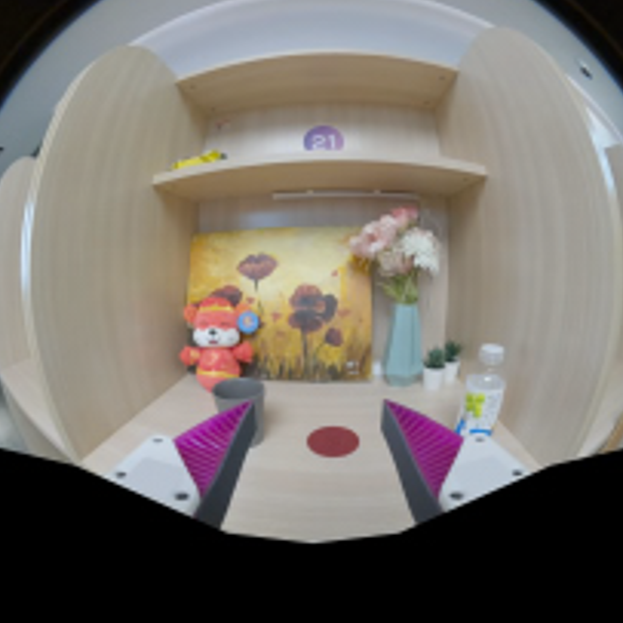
(1) The light wooden worktop @ [302, 486] and the surface at [332, 133]: how much farther off is the second one in inches? Round it. Write numbers in words.
Solution: thirteen inches
(2) From the viewpoint of this shot, is the pale cap @ [492, 354] under 8.5 inches away? Return a boolean.
Solution: false
(3) What is the distance between the camera and the surface at [133, 372] in inches? Round it. Write numbers in words.
Solution: eighteen inches
(4) Looking at this photo, what's the depth of the surface at [167, 434] in inches? Round it. Write numbers in words.
Solution: sixteen inches
(5) Of the surface at [139, 121] and the surface at [425, 96], which one is farther from the camera?
Solution: the surface at [425, 96]
(6) Along the viewing direction, how far away is the surface at [498, 293] in inches? Round it. Write numbers in words.
Solution: eighteen inches
(7) Compute the depth of the surface at [296, 139] in camera coordinates. I need it in inches. Round it. Write numbers in words.
Solution: twenty-seven inches
